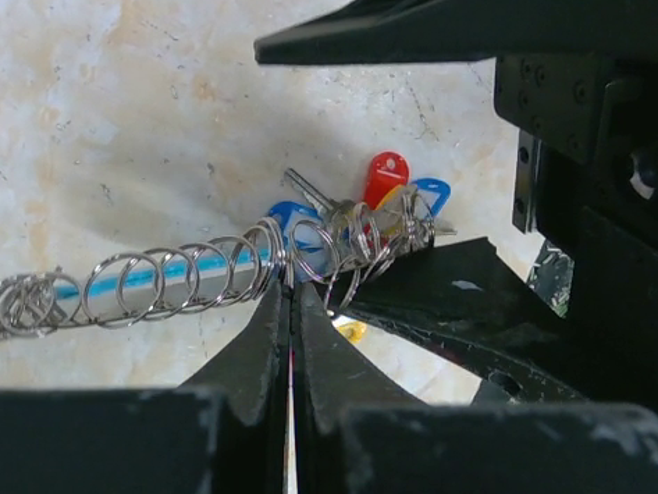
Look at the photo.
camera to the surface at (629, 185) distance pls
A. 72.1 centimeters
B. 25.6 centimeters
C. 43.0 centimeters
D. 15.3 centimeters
D
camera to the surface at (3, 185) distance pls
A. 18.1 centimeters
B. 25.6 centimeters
B
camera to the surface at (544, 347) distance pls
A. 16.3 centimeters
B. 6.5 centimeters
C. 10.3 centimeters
A
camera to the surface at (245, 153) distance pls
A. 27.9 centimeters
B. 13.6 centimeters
A
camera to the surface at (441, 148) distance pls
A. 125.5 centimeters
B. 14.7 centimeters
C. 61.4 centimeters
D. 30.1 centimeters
D
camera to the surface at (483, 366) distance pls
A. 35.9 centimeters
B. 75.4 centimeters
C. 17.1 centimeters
C
